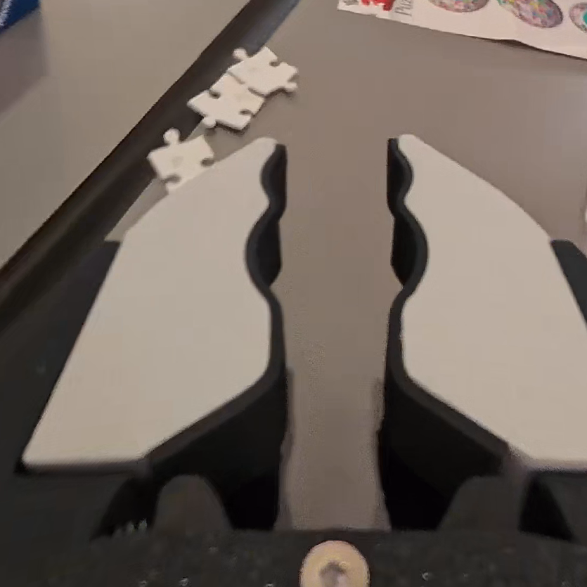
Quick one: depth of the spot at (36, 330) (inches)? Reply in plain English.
The camera sees the spot at (36, 330) at a depth of 3.3 in.

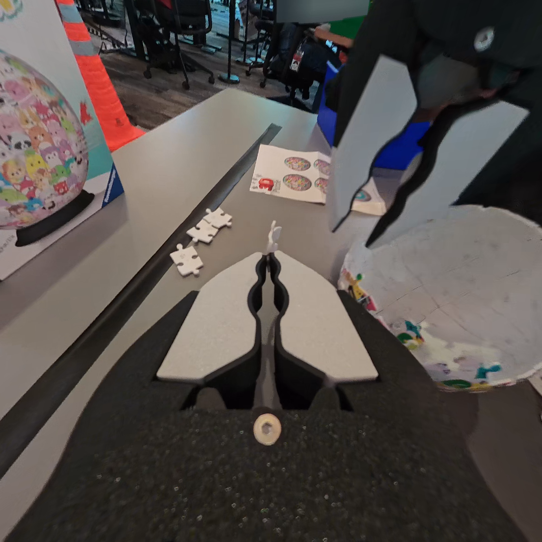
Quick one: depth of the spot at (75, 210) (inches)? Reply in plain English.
The camera sees the spot at (75, 210) at a depth of 9.0 in.

